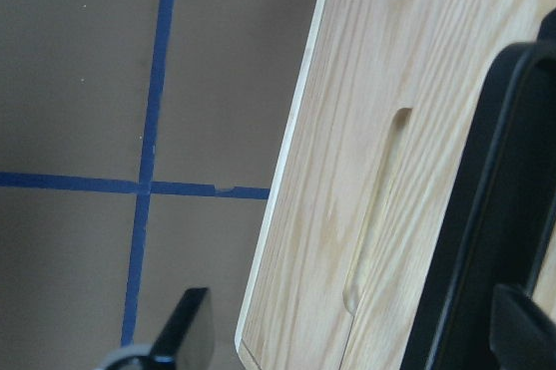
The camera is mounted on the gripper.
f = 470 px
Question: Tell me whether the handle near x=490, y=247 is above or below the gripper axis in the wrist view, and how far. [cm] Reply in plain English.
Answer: To bring the jaws onto the handle near x=490, y=247 vertically in the wrist view, the gripper should travel 1.5cm up.

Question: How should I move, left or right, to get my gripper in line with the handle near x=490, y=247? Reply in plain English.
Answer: To bring the tool in line with the handle near x=490, y=247, nudge it right.

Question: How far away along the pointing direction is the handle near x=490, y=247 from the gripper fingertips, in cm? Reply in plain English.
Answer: The fingertips would come level with the handle near x=490, y=247 after a forward move of 1.3cm.

